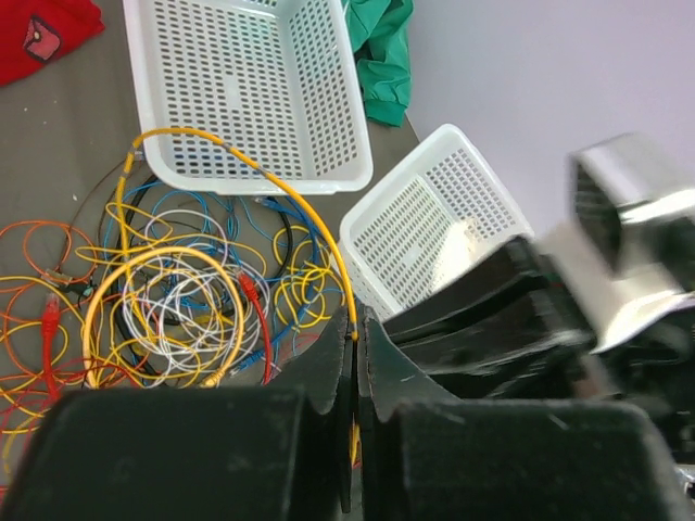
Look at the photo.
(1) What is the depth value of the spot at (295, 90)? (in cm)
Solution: 62.1cm
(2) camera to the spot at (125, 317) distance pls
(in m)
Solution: 0.429m
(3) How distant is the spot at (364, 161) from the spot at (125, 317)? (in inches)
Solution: 12.9in
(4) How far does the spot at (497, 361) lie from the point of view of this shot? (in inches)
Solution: 6.5in
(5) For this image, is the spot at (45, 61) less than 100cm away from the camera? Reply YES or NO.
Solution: YES
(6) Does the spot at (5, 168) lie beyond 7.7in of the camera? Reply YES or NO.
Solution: YES
